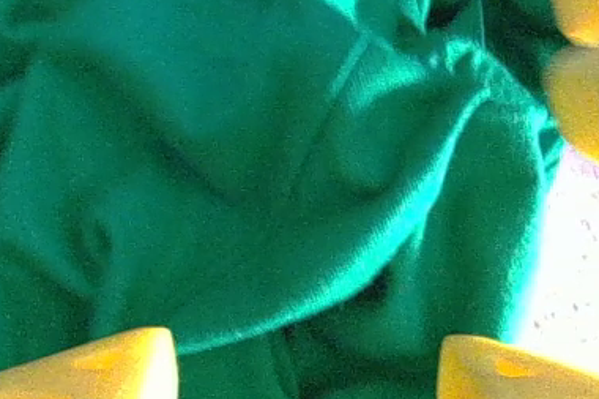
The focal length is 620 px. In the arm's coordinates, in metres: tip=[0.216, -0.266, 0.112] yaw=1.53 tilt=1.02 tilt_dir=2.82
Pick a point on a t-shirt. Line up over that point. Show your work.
T-shirt: at (189, 111)
Where the gripper would land: (216, 393)
Offset right in the picture ≈ -0.018 m
Offset up in the picture ≈ 0.050 m
Picture right, in the arm's axes = (cos(yaw), sin(yaw)) = (cos(1.53), sin(1.53)) = (0.041, 0.999)
Picture up, in the arm's axes = (-sin(yaw), cos(yaw)) = (-0.999, 0.041)
Move = offset right × picture right + offset up × picture up = -0.018 × (0.041, 0.999) + 0.050 × (-0.999, 0.041) = (-0.051, -0.016) m
New position = tip + move = (0.216, -0.266) + (-0.051, -0.016) = (0.165, -0.282) m
Length of the move = √((-0.051)² + (-0.016)²) = 0.053 m
Already lined up (within 0.02 m)? 0.053 ≥ 0.02, so no
